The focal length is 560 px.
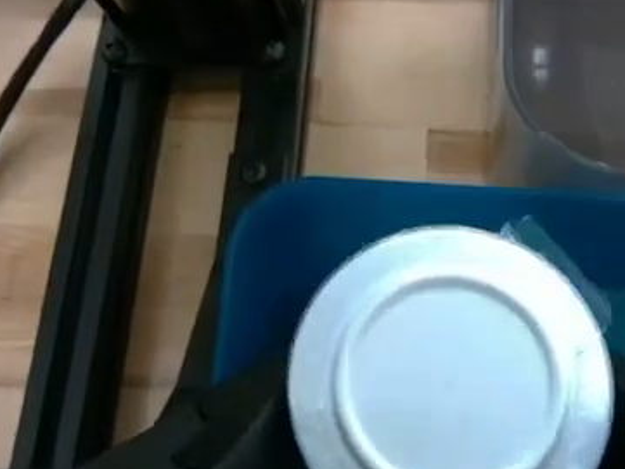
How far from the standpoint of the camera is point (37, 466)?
0.18m

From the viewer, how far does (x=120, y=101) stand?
216 millimetres

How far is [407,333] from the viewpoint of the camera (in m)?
0.08

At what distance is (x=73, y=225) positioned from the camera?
20.1 cm

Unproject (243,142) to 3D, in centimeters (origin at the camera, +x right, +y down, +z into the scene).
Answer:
(-2.2, -3.0, 19.0)

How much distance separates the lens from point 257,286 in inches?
5.73

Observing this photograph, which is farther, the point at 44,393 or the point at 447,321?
the point at 44,393

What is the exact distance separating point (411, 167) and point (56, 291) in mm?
128

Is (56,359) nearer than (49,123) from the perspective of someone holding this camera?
Yes

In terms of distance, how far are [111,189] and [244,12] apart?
7.7 cm

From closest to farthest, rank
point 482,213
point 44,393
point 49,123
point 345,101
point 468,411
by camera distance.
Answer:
point 468,411 < point 482,213 < point 44,393 < point 345,101 < point 49,123

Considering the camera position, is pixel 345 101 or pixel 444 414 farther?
pixel 345 101

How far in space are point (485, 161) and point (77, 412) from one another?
0.16 m

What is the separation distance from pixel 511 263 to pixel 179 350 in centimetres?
14.9

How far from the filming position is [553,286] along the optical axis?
0.07m

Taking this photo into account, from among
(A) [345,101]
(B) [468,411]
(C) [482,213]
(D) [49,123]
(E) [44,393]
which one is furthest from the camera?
(D) [49,123]

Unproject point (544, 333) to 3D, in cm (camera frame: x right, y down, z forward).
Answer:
(3.2, 1.3, 7.2)

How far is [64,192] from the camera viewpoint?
0.684 ft

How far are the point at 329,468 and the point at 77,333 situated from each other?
139mm

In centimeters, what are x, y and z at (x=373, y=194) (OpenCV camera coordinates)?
(1.5, -1.0, 13.5)

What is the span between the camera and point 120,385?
0.20 meters

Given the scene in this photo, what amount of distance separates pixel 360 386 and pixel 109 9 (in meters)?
0.16

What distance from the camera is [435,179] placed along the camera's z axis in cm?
20.0
